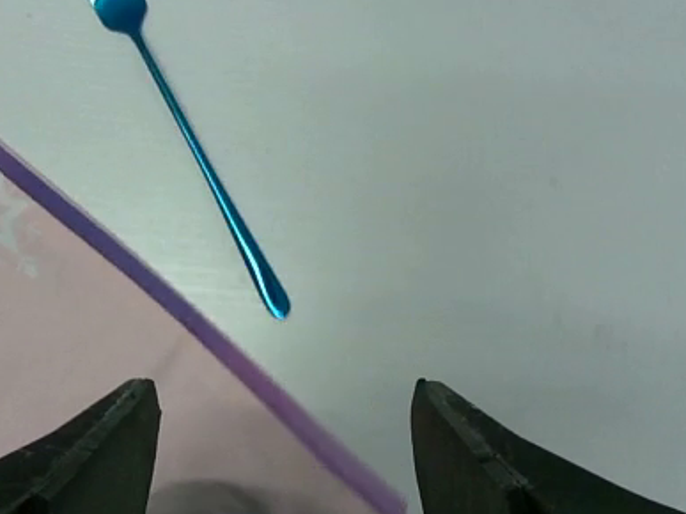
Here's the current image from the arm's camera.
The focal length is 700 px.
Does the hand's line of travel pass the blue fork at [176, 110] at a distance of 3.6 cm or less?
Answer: no
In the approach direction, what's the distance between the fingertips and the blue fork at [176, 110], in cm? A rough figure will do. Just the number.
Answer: 20
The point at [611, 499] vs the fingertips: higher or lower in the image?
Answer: lower
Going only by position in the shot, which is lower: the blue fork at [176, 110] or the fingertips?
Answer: the fingertips
